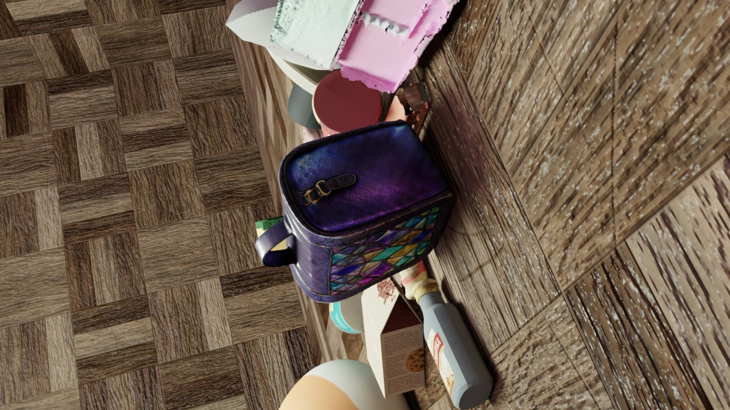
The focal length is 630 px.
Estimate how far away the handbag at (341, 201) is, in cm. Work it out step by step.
Edge pixels: (258, 256), (436, 165)
Real size ≈ 24.1 cm
Size in the image = sqrt((436 - 258)^2 + (256 - 165)^2) = 200 px
Distance = focal length * real size / size in the image = 630 * 24.1 / 200 = 75.9 cm
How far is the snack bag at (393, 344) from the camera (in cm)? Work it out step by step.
Edge pixels: (385, 280), (402, 393)
Real size ≈ 18.4 cm
Size in the image = sqrt((402 - 385)^2 + (393 - 280)^2) = 114 px
Distance = focal length * real size / size in the image = 630 * 18.4 / 114 = 101.7 cm
